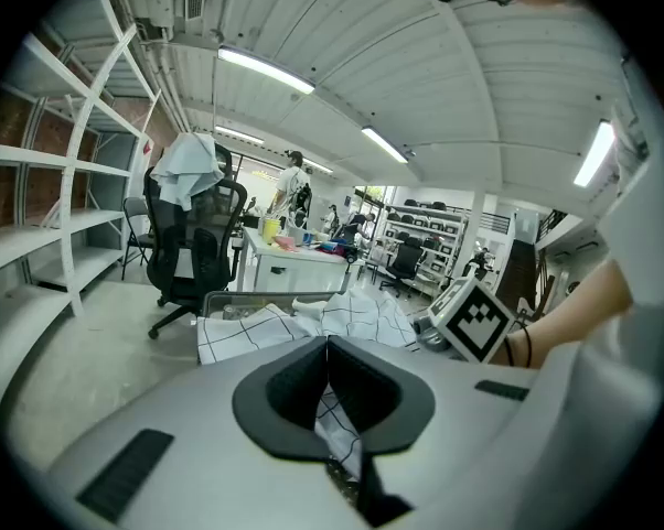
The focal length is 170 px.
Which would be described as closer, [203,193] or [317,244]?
[203,193]

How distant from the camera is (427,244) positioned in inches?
131.73

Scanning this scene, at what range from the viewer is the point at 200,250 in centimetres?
72.7

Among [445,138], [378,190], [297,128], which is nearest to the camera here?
[445,138]

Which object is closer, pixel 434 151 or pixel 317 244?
pixel 317 244

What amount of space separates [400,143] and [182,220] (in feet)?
11.926

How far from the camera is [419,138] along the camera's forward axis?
2281mm

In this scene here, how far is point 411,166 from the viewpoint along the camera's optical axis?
328.2 centimetres

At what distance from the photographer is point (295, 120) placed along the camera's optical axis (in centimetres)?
264.2

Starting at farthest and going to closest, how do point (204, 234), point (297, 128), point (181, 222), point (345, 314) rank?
point (297, 128) → point (204, 234) → point (181, 222) → point (345, 314)

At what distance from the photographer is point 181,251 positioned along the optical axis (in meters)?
0.647

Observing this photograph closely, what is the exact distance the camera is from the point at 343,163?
4279 millimetres

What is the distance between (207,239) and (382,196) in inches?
197.92

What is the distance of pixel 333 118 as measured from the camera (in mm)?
2378

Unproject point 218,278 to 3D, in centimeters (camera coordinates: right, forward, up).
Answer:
(-66.7, 86.6, -8.4)

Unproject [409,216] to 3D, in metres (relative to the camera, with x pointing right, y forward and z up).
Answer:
(1.903, 3.760, 1.170)

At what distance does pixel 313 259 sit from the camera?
0.749m

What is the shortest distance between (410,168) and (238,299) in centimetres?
420.9

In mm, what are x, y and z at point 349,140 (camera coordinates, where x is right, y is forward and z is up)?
(392, 3056, 2691)

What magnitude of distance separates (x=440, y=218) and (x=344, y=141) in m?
2.771

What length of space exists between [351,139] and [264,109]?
74.33 inches

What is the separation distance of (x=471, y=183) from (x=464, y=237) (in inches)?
48.77

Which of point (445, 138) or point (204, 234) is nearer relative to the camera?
point (204, 234)
